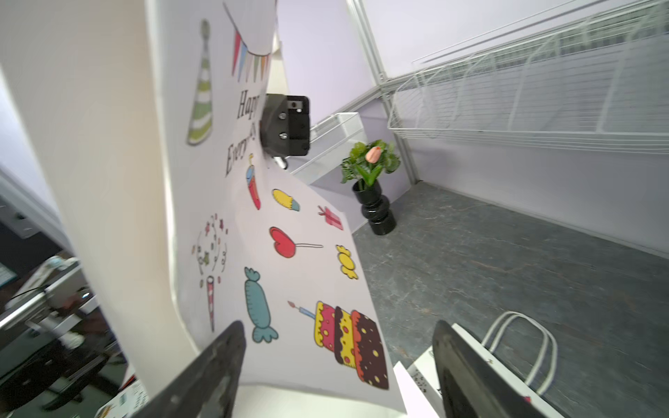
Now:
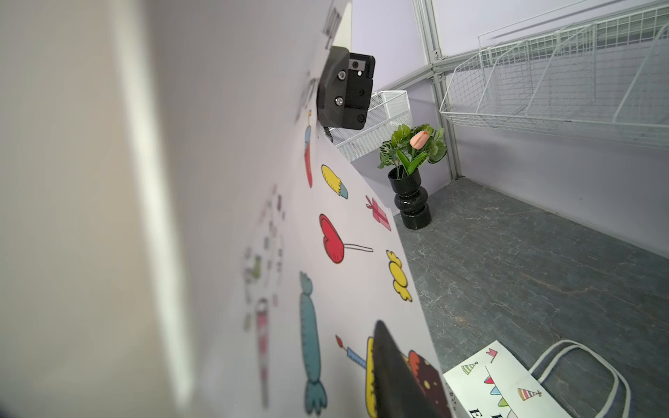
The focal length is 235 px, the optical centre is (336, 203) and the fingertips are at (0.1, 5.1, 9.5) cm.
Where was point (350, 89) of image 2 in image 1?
[292, 125]
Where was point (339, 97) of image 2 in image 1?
[283, 132]
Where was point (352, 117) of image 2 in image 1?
[297, 146]
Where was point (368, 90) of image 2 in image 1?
[306, 124]
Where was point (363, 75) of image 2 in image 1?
[302, 112]
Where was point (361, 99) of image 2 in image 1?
[303, 131]
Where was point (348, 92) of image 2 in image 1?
[290, 128]
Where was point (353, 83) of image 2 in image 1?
[294, 120]
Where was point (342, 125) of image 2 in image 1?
[290, 153]
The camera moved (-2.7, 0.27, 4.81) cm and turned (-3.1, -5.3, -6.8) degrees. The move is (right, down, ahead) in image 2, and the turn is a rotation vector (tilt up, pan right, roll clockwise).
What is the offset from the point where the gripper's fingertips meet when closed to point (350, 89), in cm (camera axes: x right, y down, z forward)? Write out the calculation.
Match in image 1: (292, 125)
Lens distortion: small
Corrected for the turn = (292, 125) rotated by (3.1, 5.3, 6.8) degrees = (324, 108)
Disparity in x = 324 - 350 = -26 px
Pixels from centre = 324 - 336 = -12 px
Depth = (focal length * move right - pixels from centre * move ahead) / disparity = (235 * (-2.7) - (-12) * 4.81) / (-26) = (-634.5 - (-57.72)) / (-26) = -576.78 / (-26) = 22.2 cm
Right of the camera ~ 1.4 cm
Down from the camera ~ -10.1 cm
Offset = (right, down, depth) - fingertips = (1.4, -10.1, 22.2) - (0.1, 5.1, 9.5) = (1.3, -15.2, 12.7) cm
Would closing now pinch that exact spot? no
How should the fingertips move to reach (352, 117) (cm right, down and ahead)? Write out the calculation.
Match in image 1: (297, 146)
Lens distortion: small
Corrected for the turn = (297, 146) rotated by (3.1, 5.3, 6.8) degrees = (326, 130)
Disparity in x = 326 - 352 = -26 px
Pixels from centre = 326 - 336 = -10 px
Depth = (focal length * move right - pixels from centre * move ahead) / disparity = (235 * (-2.7) - (-10) * 4.81) / (-26) = (-634.5 - (-48.1)) / (-26) = -586.4 / (-26) = 22.6 cm
Right of the camera ~ 1.6 cm
Down from the camera ~ -7.7 cm
Offset = (right, down, depth) - fingertips = (1.6, -7.7, 22.6) - (0.1, 5.1, 9.5) = (1.5, -12.8, 13.1) cm
Would closing now pinch that exact spot? no
